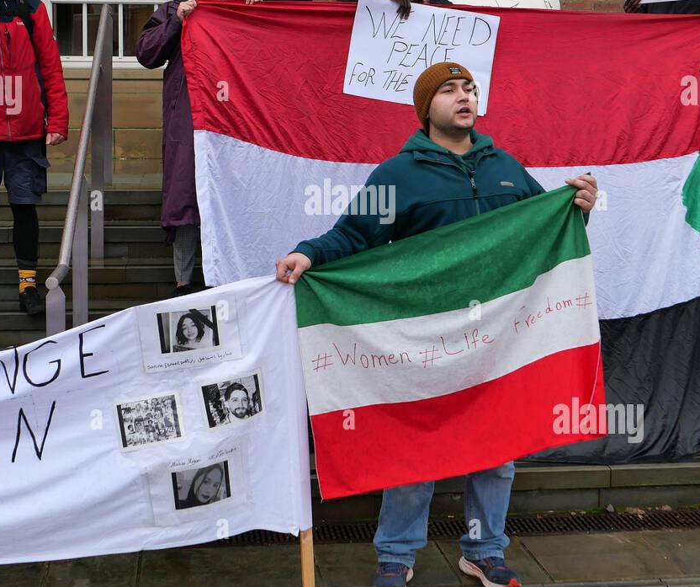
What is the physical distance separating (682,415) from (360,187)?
6.76 ft

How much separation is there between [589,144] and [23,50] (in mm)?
3194

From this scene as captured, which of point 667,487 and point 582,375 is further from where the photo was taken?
point 667,487

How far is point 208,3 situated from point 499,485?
9.91 feet

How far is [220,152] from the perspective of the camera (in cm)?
608

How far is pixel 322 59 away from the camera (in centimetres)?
623

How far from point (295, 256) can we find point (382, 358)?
551 mm

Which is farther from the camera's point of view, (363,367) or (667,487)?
(667,487)

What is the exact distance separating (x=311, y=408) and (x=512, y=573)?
43.7 inches

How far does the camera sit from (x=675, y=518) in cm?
569

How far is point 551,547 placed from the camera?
17.5 feet

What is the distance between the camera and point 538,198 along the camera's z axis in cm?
485

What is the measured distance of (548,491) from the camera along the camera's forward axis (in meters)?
5.76

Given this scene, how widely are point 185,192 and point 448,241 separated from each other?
2064 mm

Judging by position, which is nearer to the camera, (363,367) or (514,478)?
(363,367)

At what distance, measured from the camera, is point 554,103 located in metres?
6.31

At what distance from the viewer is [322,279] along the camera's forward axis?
4666 millimetres

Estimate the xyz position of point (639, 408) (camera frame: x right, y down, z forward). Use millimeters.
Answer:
(1483, 588, 5978)

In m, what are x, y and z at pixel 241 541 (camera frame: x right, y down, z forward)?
(-0.50, 1.15, 5.45)

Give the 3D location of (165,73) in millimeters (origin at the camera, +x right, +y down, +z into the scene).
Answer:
(-1050, -1248, 6556)

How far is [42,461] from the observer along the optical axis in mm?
4483
